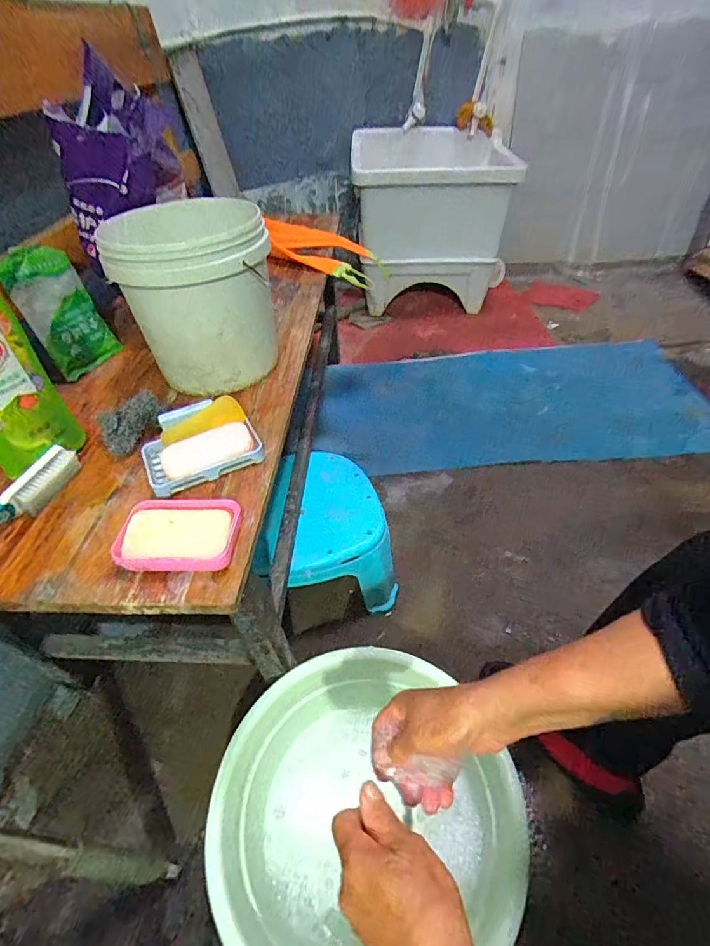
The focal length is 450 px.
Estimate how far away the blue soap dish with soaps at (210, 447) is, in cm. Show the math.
Opposite edges: (144, 465), (251, 423)
Physical size ≈ 13.3 cm
Apparent size = √((251 − 144)² + (465 − 423)²) = 115 px
Distance from the camera = focal length × physical size / apparent size = 450 × 13.3 / 115 = 52.0 cm
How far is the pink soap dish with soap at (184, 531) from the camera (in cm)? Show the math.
Opposite edges: (117, 536), (236, 536)
Physical size ≈ 11.4 cm
Apparent size = 236 − 117 = 119 px
Distance from the camera = focal length × physical size / apparent size = 450 × 11.4 / 119 = 43.1 cm
